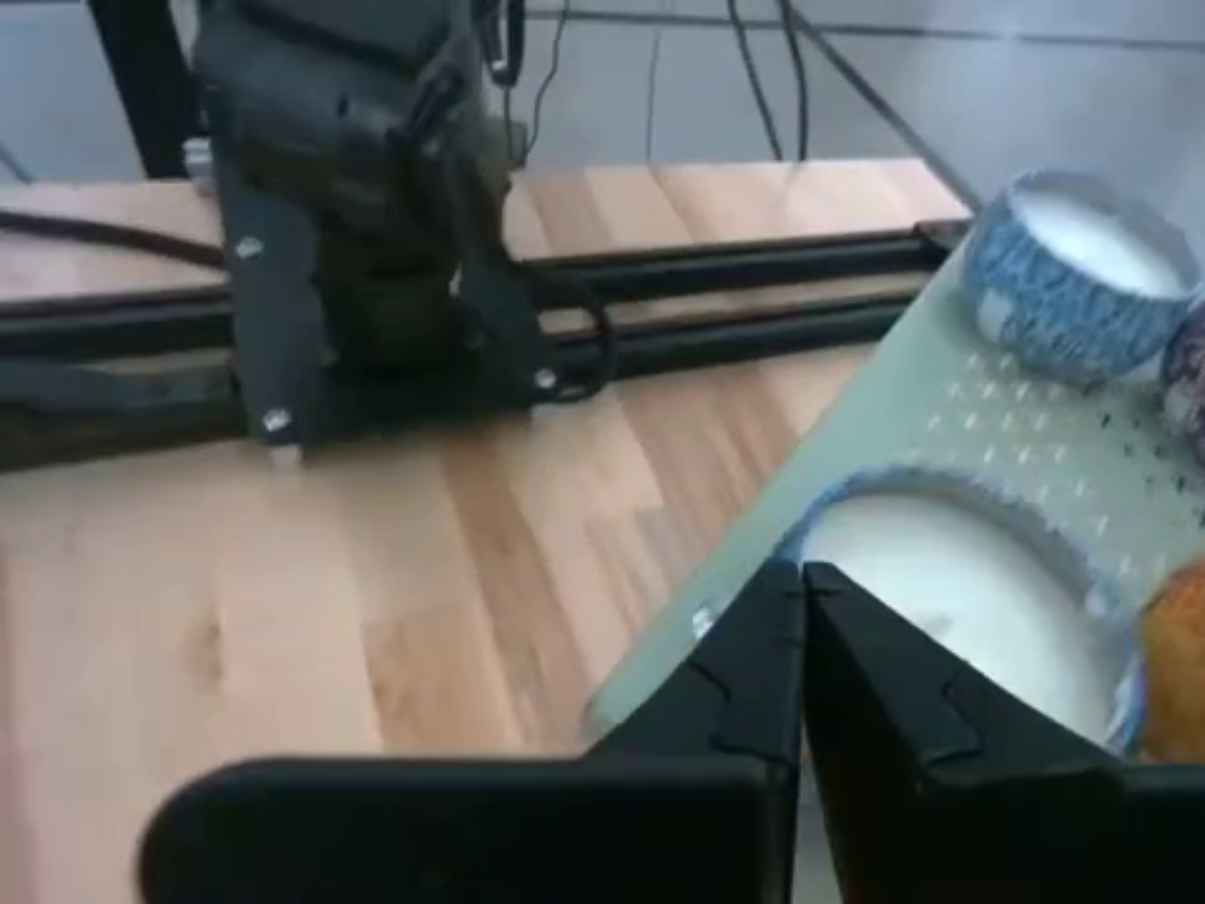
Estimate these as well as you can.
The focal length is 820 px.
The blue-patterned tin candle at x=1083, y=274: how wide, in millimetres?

Maybe 58 mm.

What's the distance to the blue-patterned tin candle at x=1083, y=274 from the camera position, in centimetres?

Roughly 19.8 cm from the viewpoint.

